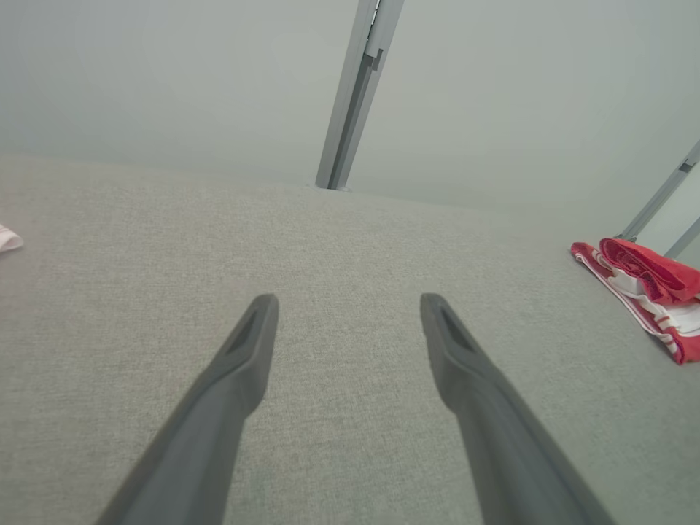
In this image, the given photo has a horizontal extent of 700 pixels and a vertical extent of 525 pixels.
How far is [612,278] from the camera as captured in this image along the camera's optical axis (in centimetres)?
42.5

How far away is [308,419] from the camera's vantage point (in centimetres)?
19.0

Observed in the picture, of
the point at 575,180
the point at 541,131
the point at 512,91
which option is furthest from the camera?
the point at 575,180

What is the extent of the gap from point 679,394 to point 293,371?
0.34 m

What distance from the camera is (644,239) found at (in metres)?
1.10

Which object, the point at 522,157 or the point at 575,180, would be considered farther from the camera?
the point at 575,180

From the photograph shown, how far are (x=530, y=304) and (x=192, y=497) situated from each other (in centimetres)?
33.8

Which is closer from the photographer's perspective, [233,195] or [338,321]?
[338,321]

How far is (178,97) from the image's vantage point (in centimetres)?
56.6

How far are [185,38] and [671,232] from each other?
1.32 m

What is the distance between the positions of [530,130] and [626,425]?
0.71 metres

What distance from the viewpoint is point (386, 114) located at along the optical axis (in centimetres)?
69.0

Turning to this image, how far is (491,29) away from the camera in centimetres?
63.1

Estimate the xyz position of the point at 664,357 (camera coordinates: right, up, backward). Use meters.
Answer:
(0.304, -0.093, -0.340)

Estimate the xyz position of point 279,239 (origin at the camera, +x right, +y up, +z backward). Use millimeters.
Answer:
(-60, 19, -308)

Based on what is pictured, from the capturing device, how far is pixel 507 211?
94.1cm

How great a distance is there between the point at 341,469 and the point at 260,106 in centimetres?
58.7

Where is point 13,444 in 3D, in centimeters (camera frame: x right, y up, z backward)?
(-14.0, -7.6, -14.5)

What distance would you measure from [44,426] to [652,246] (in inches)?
55.57

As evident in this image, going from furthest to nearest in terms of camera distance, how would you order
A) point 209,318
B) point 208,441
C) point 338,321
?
point 338,321, point 209,318, point 208,441

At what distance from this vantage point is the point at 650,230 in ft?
3.55

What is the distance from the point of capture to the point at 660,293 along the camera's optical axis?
0.38 m

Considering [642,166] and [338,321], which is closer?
[338,321]
